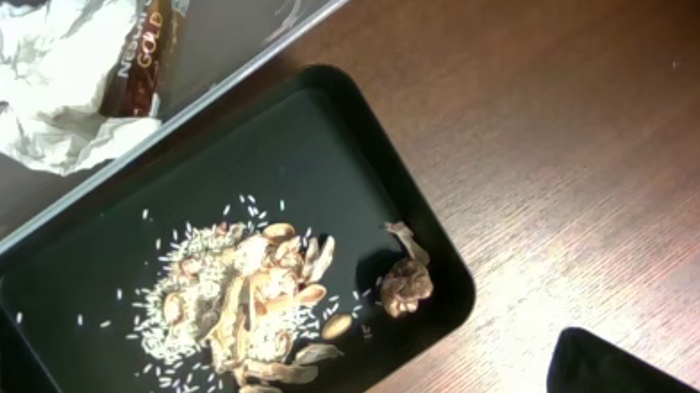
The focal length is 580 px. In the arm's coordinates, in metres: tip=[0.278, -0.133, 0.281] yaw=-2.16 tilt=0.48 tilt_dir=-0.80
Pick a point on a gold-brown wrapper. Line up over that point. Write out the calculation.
Gold-brown wrapper: at (138, 83)
Where the gripper would land: (224, 215)
Error right in the image ≈ -0.051 m
Error up in the image ≈ 0.079 m
Image right, in the arm's axes = (cos(yaw), sin(yaw)) = (cos(-2.16), sin(-2.16)) = (-0.556, -0.831)
Image up, in the arm's axes = (-sin(yaw), cos(yaw)) = (0.831, -0.556)
Move = error right × image right + error up × image up = -0.051 × (-0.556, -0.831) + 0.079 × (0.831, -0.556) = (0.094, -0.002) m
New position = tip + move = (0.278, -0.133) + (0.094, -0.002) = (0.372, -0.135) m
Length of the move = √(0.094² + (-0.002)²) = 0.094 m
Lined up already (within 0.02 m)? 0.094 ≥ 0.02, so no
